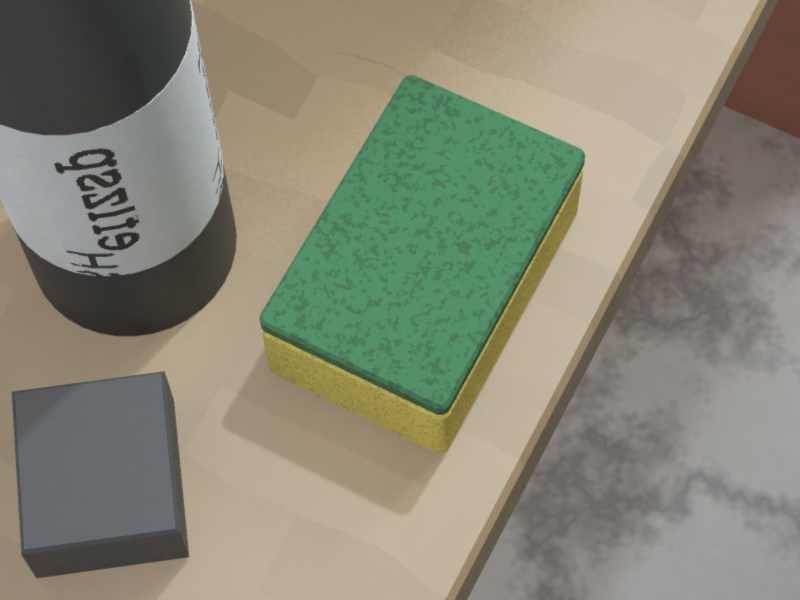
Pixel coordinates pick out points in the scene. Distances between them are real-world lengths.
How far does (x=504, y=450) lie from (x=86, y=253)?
12.7cm

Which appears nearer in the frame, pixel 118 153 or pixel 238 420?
pixel 118 153

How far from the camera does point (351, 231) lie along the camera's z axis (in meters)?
0.527

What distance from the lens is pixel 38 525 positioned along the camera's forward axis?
0.506 m

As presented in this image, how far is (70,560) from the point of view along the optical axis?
1.685 ft

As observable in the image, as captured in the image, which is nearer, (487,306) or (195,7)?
(487,306)

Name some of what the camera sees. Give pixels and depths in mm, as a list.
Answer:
- sponge (423, 262): 523 mm

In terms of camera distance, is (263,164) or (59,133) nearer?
(59,133)

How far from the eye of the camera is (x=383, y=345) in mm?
513

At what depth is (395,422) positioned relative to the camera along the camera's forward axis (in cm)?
53.1

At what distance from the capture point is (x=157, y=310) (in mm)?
542

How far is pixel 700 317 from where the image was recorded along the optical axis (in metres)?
1.506

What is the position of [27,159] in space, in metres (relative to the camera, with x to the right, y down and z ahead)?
(-0.088, -0.033, 0.463)

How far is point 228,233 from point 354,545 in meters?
0.095

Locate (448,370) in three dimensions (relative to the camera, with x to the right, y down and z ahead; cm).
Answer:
(1.3, 1.8, 50.9)

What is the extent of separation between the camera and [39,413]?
20.45 inches

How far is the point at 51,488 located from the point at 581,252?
165 mm

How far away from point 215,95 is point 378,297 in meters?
0.104
